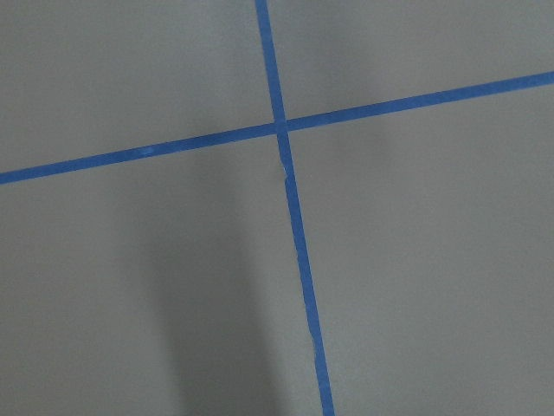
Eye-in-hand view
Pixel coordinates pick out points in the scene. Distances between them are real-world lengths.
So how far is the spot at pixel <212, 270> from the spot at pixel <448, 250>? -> 8.1in
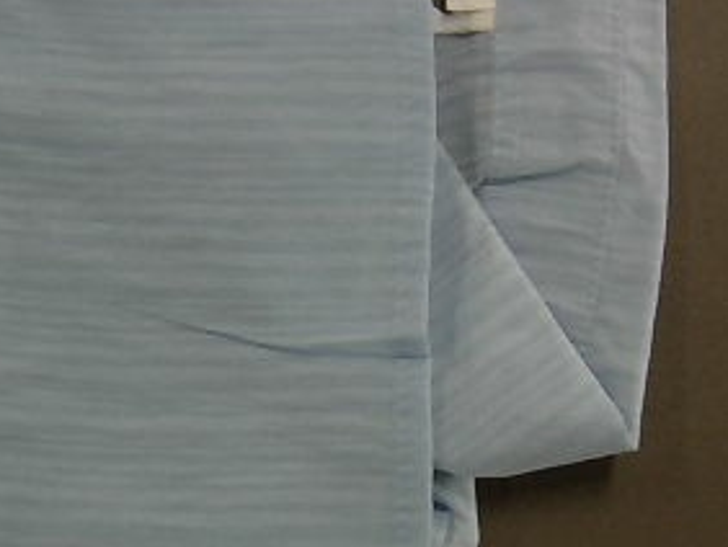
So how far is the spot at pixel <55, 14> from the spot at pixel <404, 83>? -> 3.4in
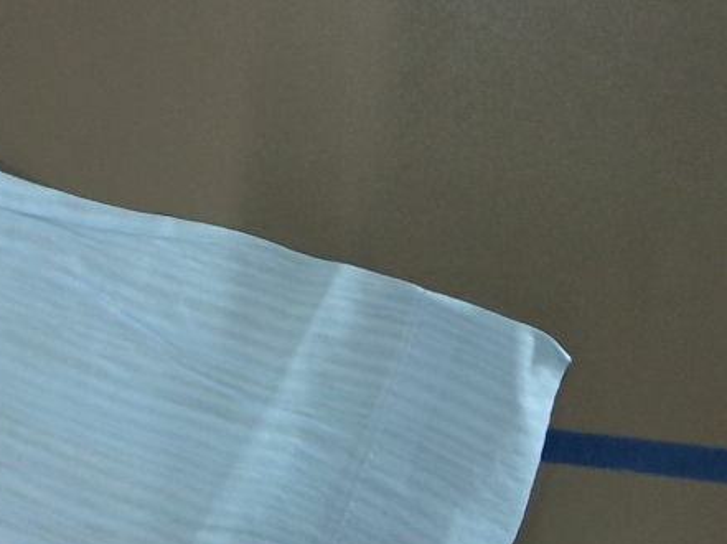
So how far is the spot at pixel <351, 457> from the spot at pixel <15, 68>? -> 6.7in
